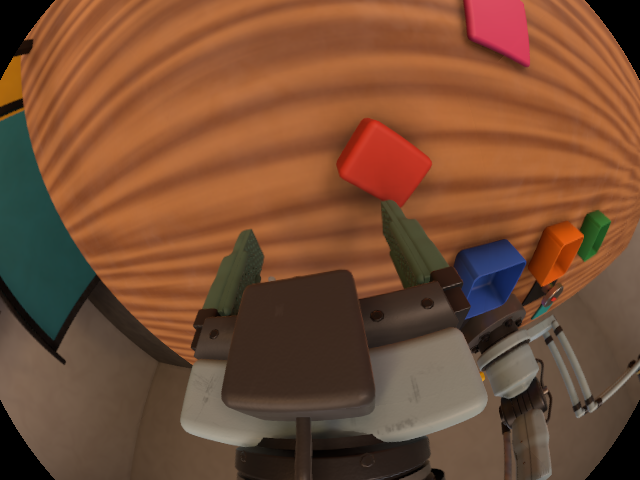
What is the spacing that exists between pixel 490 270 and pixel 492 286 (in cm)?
11.6

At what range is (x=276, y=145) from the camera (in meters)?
0.162

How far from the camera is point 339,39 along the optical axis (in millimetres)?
111

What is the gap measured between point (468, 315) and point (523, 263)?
107 mm

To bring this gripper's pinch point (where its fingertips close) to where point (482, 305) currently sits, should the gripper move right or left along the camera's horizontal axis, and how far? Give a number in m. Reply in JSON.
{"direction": "right", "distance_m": 0.242}

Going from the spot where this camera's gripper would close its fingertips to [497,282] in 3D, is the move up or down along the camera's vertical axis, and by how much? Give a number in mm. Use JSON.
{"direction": "down", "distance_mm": 73}

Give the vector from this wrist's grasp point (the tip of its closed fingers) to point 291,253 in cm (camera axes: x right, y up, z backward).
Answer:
(-2.9, -2.1, -7.1)

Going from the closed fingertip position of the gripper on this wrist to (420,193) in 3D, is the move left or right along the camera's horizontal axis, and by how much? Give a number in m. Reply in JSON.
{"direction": "right", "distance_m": 0.098}

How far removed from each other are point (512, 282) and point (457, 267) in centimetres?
10.1

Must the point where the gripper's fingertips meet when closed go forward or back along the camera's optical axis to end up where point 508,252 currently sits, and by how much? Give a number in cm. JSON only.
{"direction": "forward", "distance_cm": 4.1}

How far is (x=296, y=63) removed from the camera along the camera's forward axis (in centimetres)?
12.3

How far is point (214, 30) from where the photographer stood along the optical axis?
0.319ft

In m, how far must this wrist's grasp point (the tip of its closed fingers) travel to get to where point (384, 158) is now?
0.070

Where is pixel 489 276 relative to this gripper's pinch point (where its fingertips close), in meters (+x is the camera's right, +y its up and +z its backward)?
(0.266, -0.064, -0.103)

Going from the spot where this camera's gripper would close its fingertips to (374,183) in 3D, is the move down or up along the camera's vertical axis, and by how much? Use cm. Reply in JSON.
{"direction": "up", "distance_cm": 3.4}

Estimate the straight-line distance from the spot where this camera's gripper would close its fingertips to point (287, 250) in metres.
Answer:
0.078

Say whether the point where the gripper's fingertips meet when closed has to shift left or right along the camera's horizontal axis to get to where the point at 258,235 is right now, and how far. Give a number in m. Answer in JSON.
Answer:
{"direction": "left", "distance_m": 0.062}

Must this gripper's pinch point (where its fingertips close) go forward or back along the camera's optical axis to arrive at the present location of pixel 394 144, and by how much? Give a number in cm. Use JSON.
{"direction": "back", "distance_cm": 2.7}

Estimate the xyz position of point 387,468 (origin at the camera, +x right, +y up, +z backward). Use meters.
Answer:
(0.015, -0.050, -0.026)

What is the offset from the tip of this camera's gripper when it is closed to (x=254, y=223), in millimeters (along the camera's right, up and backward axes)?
(-64, 9, -48)
